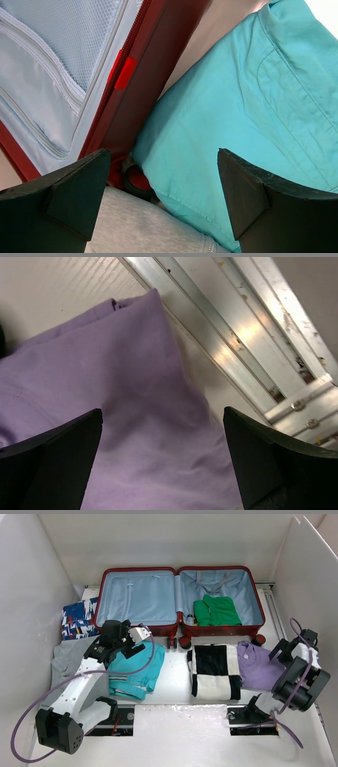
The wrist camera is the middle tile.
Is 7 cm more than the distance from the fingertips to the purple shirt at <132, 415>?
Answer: yep
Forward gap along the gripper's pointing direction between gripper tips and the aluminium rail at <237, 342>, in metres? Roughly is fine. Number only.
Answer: 0.06
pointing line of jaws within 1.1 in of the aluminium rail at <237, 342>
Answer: nope
